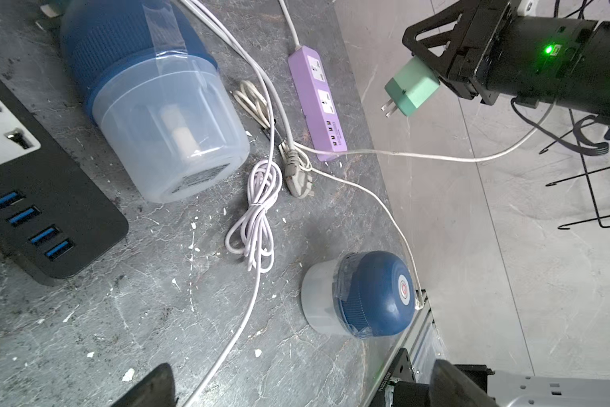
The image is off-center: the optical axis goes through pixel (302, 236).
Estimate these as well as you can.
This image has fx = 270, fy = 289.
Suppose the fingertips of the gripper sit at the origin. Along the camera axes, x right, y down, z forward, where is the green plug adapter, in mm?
(118, -196, 188)

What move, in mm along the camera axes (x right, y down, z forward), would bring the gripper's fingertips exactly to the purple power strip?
(4, -281, 306)

